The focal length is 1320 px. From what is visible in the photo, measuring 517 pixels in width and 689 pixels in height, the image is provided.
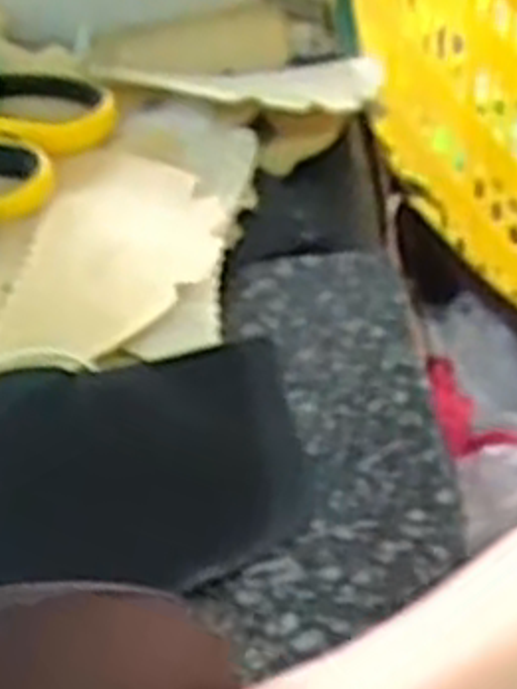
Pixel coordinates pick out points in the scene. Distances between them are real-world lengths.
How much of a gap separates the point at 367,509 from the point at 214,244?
0.389 ft

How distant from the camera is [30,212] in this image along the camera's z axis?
50.5cm

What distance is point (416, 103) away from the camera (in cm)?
74.3

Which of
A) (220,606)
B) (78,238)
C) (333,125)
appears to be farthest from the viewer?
(333,125)

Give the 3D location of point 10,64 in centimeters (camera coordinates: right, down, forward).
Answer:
(-11.3, -12.7, 60.0)

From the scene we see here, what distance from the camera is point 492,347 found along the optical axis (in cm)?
60.7

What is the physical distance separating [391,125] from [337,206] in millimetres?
242

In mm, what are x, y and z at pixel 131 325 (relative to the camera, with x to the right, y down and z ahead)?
(-44, -7, 455)

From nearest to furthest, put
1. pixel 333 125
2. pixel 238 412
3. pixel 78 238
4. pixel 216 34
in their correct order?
pixel 238 412
pixel 78 238
pixel 333 125
pixel 216 34

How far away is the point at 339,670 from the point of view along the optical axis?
0.778ft

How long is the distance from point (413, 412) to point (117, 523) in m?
0.11

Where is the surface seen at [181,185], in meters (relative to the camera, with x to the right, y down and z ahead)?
(-0.030, -0.061, 0.509)

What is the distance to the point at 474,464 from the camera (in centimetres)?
56.1

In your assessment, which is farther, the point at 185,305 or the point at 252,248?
the point at 252,248

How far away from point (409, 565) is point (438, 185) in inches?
13.91

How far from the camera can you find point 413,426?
0.44 meters

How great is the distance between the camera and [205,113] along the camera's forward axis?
22.17 inches

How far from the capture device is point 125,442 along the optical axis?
0.42 metres

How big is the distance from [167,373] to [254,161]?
0.15 m

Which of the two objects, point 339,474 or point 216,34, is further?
point 216,34

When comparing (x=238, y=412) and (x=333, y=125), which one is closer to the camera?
(x=238, y=412)

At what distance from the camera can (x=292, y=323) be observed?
0.49m

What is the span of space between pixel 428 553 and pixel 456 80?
341 millimetres
